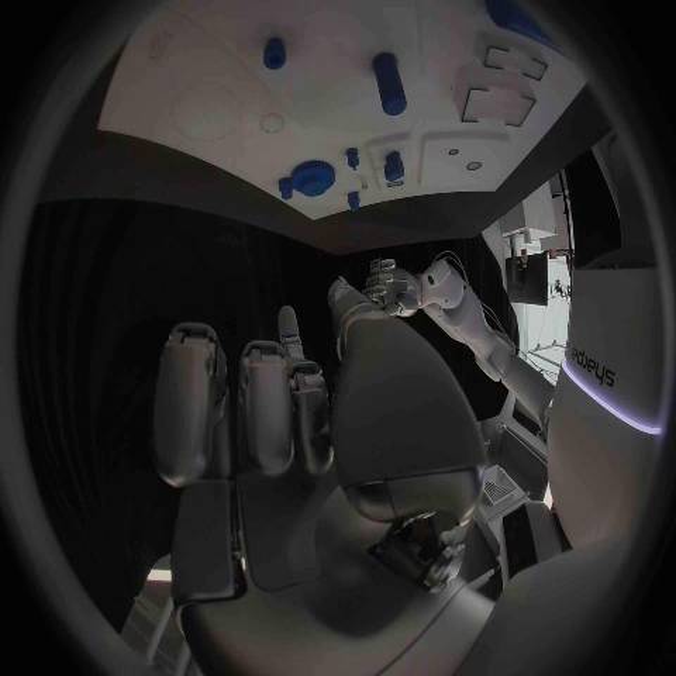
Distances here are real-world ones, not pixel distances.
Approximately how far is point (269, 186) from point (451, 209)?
39.7 cm

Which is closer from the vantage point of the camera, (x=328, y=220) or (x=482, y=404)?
(x=328, y=220)

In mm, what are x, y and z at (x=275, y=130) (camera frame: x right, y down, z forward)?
(-58, -164, 140)

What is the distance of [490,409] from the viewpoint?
114.5cm

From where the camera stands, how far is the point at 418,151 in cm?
18.1

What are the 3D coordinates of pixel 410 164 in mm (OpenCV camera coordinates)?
(105, -189, 205)

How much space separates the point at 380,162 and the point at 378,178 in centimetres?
3.6

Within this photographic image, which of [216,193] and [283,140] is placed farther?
[216,193]

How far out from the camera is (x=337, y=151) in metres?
0.187

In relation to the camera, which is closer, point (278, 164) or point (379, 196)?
point (278, 164)

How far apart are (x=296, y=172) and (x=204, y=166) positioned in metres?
0.115

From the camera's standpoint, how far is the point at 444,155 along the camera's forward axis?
175 millimetres

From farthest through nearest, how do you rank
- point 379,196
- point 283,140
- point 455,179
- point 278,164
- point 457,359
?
1. point 457,359
2. point 379,196
3. point 455,179
4. point 278,164
5. point 283,140

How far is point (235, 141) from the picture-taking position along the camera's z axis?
0.452 ft

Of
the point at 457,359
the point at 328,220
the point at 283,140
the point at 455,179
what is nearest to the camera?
the point at 283,140

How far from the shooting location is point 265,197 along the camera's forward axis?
0.270 meters

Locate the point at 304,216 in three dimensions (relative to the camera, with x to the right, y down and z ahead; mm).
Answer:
(-63, -211, 379)

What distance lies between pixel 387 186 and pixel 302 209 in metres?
0.163

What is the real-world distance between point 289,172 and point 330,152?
60mm

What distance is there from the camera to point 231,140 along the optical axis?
5.28 inches

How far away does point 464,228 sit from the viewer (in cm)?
48.8

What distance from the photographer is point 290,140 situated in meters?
0.158

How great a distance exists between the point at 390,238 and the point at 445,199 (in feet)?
1.063
